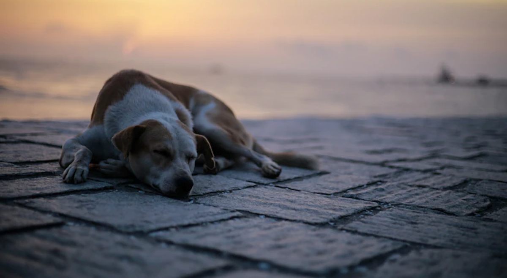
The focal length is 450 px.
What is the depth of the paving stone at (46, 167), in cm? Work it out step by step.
Endpoints: (29, 165), (60, 175)
Physical size ≈ 25.3 cm
Size in the image = √((60 - 29)² + (175 - 165)²) = 33 px
Distance from the camera = focal length · physical size / size in the image = 450 · 25.3 / 33 = 345.0 cm
